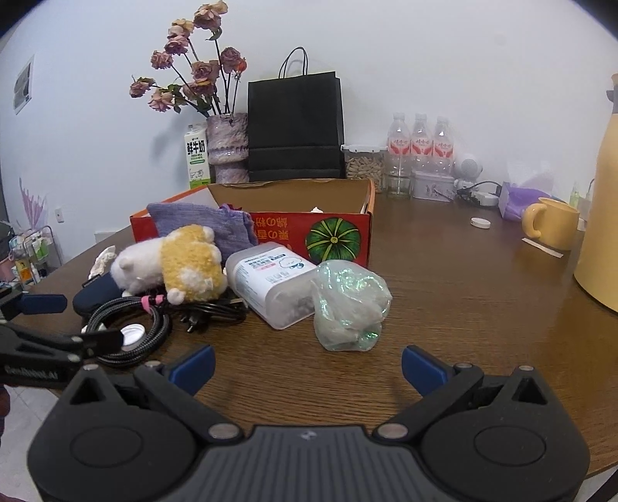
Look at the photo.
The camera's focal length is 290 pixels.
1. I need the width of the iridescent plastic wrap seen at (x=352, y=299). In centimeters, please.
About 5.4 centimeters across.
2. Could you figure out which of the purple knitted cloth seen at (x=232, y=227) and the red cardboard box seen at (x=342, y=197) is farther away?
Looks like the red cardboard box.
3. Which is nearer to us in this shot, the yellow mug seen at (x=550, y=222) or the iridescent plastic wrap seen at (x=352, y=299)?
The iridescent plastic wrap, it seems.
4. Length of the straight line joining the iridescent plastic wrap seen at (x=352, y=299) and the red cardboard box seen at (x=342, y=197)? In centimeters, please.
It's about 35.0 centimeters.
